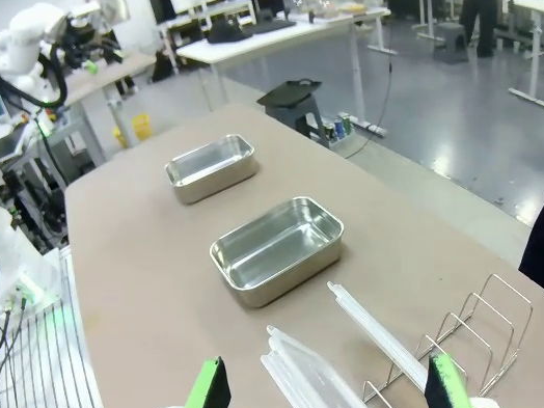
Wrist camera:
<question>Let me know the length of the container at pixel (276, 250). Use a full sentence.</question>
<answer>In real life, the container at pixel (276, 250) is about 189 mm long.</answer>
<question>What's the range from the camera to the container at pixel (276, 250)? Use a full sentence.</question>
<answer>The container at pixel (276, 250) appears at a camera distance of 610 mm.</answer>
